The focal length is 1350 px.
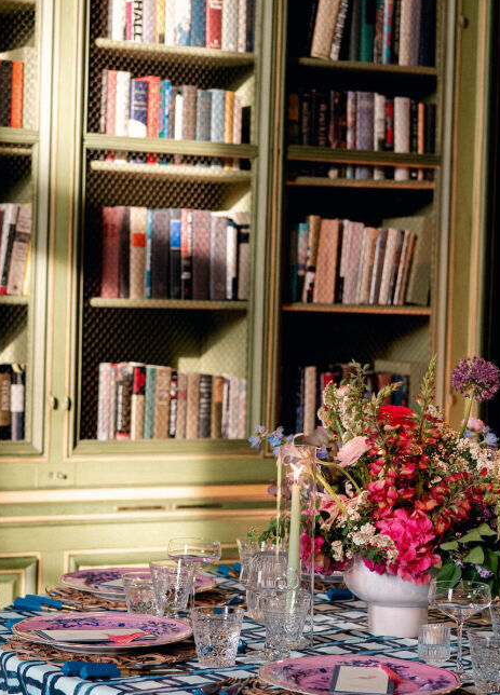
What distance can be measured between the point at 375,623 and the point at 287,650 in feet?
0.80

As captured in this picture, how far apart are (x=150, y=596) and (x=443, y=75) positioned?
7.12 ft

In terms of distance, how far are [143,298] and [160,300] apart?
2.0 inches

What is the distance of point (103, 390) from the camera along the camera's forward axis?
12.0ft

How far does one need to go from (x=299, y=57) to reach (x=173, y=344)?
0.90 m

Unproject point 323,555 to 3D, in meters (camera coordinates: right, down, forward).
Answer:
(0.13, 0.36, 2.36)

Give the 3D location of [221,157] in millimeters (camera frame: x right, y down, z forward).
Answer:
(-80, -540, 3816)

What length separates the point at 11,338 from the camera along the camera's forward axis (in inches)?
146

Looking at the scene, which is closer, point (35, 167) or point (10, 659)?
point (10, 659)

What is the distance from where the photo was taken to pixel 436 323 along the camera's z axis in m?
4.00

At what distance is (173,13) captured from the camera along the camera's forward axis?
370 cm

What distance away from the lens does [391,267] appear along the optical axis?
3996 mm

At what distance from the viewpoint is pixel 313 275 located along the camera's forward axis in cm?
390

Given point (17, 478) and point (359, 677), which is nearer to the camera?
point (359, 677)

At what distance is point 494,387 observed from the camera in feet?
7.76

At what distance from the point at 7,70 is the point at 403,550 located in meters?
1.93

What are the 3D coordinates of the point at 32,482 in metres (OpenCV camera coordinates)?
(-0.57, 0.36, 3.53)

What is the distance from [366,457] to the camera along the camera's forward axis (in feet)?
7.46

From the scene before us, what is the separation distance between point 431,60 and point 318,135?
0.44 m

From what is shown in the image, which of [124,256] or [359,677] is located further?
[124,256]

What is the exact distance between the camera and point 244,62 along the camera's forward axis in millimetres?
3784
